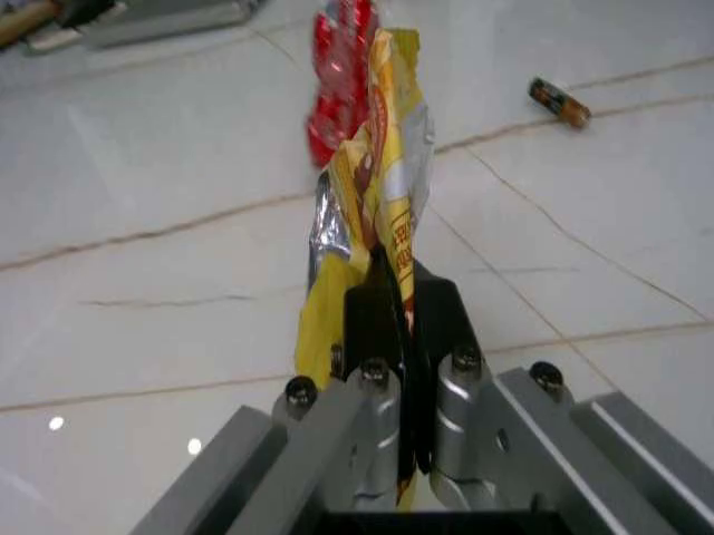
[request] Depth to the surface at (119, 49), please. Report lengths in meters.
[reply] Somewhere near 0.364 meters.
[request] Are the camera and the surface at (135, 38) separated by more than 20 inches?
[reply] No
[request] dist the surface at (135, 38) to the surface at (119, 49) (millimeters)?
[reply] Straight line: 20 millimeters.
